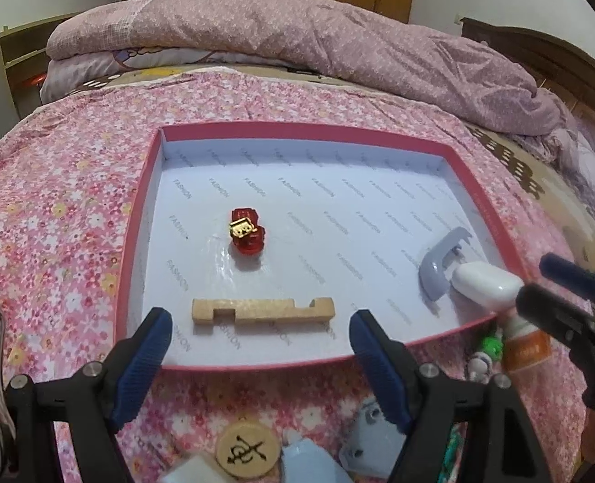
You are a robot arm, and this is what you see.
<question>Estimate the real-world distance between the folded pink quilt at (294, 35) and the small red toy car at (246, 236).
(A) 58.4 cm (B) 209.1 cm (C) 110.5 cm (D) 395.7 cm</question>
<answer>A</answer>
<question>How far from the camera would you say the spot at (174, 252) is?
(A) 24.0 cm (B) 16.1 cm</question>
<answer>B</answer>
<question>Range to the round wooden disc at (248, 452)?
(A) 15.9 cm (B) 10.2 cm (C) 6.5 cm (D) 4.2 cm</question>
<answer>B</answer>
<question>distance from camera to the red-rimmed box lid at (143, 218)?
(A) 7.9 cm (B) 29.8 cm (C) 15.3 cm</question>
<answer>C</answer>
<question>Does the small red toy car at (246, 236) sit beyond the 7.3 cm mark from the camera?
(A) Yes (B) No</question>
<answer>A</answer>
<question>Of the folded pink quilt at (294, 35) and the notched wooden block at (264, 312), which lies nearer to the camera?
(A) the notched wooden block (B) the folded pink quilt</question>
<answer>A</answer>
